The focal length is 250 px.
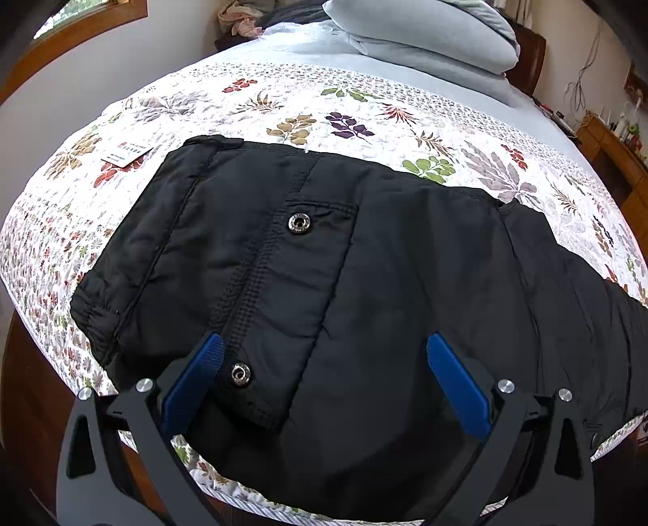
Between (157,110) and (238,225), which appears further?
(157,110)

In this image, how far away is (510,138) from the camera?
41.8 cm

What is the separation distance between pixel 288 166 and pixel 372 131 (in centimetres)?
21.6

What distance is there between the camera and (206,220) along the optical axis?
0.125m

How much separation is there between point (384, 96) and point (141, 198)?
1.570ft

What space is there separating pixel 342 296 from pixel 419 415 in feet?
0.228

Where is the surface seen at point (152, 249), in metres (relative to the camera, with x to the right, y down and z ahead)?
(-0.097, -0.010, 0.111)

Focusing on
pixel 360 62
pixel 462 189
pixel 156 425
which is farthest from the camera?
pixel 360 62

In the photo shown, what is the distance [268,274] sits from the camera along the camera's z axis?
118 millimetres

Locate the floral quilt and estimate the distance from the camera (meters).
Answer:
[364,105], 0.357 meters

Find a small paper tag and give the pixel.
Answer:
(125,151)

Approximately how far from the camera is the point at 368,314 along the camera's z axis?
11.2 centimetres

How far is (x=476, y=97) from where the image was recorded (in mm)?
570

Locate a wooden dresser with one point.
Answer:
[615, 161]

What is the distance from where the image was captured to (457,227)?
14.1cm

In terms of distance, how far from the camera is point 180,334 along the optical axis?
0.331 ft

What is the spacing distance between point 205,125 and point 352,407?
1.224 ft

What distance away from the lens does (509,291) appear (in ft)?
0.410

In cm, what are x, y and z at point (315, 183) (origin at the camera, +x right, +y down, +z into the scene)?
(-0.8, -5.0, 14.1)

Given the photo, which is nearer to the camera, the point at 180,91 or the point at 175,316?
the point at 175,316
